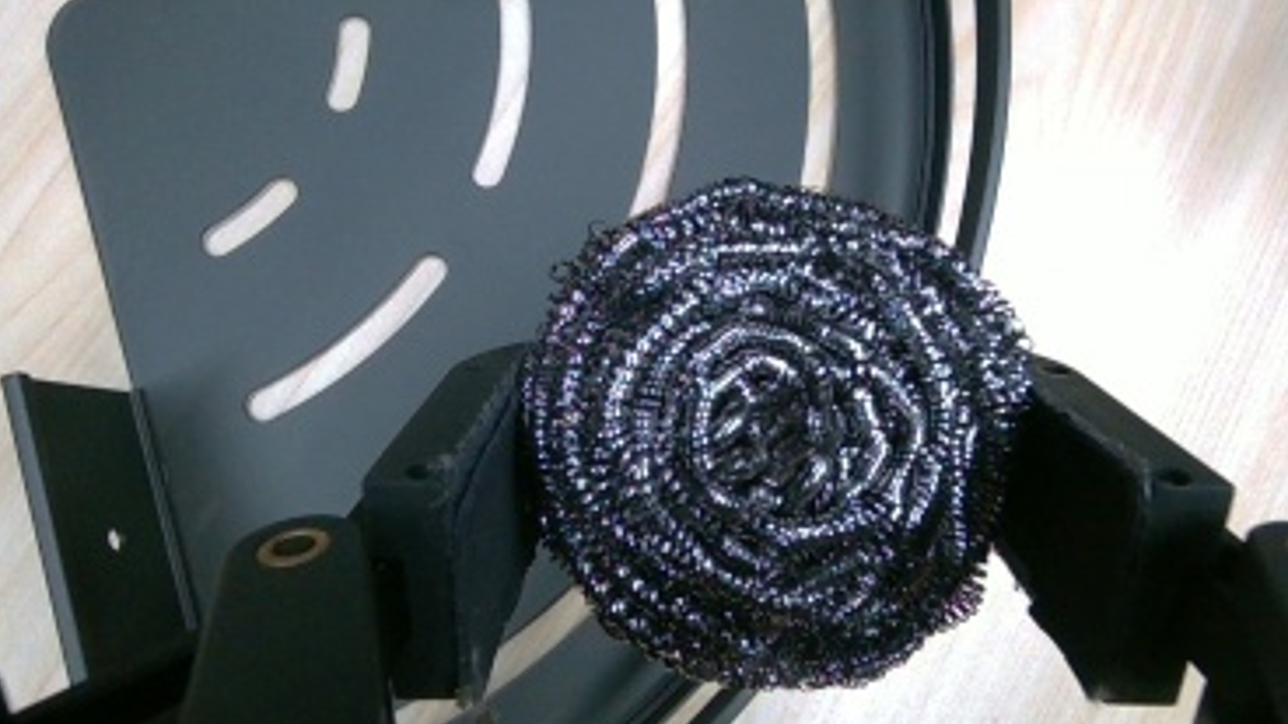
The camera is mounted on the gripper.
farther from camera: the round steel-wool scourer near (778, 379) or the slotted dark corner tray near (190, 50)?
the slotted dark corner tray
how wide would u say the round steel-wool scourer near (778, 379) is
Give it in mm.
54 millimetres
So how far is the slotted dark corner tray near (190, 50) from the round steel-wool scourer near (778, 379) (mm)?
187 millimetres
